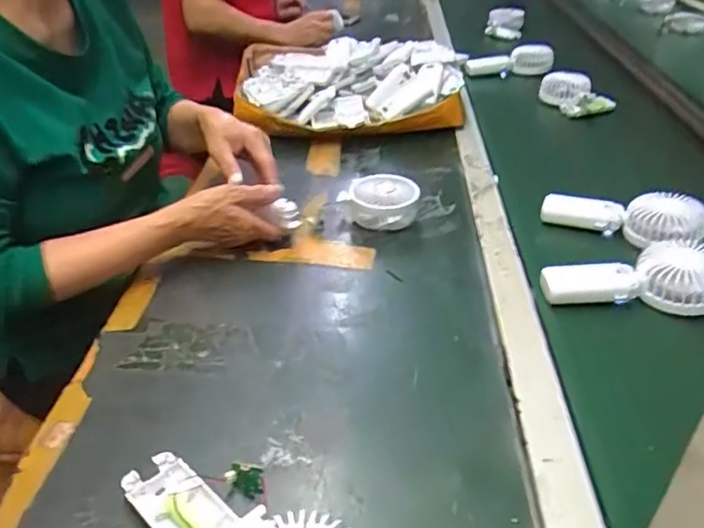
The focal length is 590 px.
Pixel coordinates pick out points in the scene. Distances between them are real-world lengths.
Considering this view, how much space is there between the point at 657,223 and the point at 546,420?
0.340m

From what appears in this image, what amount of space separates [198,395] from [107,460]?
0.303 feet

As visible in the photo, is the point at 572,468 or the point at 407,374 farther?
the point at 407,374

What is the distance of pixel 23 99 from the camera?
0.619 m

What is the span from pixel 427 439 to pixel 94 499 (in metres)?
0.256

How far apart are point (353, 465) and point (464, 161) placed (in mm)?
551

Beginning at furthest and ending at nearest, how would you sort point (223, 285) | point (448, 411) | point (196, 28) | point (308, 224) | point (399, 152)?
1. point (196, 28)
2. point (399, 152)
3. point (308, 224)
4. point (223, 285)
5. point (448, 411)

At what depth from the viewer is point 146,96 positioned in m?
0.774

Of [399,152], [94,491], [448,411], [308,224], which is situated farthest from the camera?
[399,152]

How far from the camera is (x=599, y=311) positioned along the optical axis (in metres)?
0.621

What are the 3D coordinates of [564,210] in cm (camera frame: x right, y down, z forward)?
(26.5, -6.6, 73.0)

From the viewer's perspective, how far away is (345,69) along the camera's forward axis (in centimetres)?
96.8

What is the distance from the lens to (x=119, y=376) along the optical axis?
0.543m

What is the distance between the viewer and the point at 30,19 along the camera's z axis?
0.725 metres

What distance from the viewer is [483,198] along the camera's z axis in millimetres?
788

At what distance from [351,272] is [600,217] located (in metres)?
0.316

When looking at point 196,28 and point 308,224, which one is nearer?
point 308,224

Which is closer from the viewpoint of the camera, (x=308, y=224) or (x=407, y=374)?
(x=407, y=374)

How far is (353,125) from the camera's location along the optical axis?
92.9 cm

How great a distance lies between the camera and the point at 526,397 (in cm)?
50.7

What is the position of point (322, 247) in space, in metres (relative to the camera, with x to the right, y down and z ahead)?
(-0.036, -0.020, 0.715)

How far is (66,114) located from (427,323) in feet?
1.496

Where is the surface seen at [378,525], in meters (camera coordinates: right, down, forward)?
(0.019, 0.185, 0.415)
